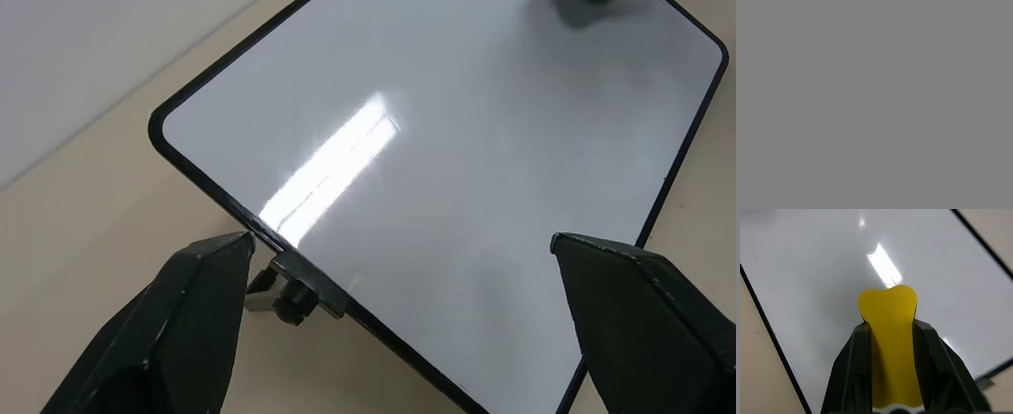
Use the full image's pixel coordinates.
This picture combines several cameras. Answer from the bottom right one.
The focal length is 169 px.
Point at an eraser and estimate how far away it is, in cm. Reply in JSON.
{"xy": [887, 309], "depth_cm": 9.5}
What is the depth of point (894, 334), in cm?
9.4
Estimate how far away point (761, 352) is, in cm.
15.3
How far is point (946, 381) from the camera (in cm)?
6.1
